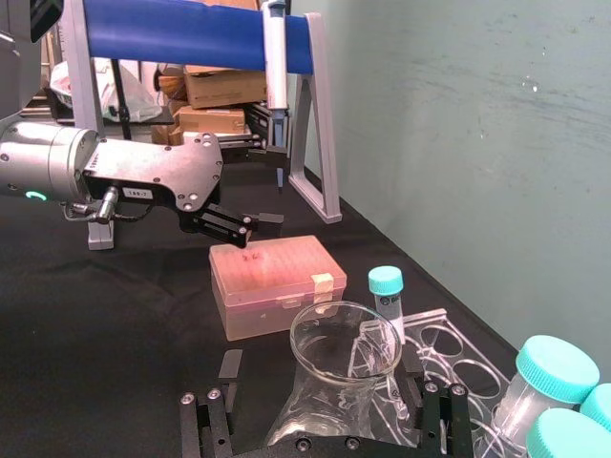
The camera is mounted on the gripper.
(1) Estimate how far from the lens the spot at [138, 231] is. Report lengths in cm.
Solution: 47.7 centimeters.
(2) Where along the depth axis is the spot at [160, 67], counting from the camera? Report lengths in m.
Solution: 2.134 meters.
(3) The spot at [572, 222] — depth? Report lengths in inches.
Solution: 25.4 inches.
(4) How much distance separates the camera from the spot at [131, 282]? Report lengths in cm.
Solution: 39.0 centimeters.
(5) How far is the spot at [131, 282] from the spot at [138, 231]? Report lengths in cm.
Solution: 10.6 centimeters.
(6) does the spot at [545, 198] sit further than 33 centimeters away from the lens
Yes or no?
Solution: Yes.
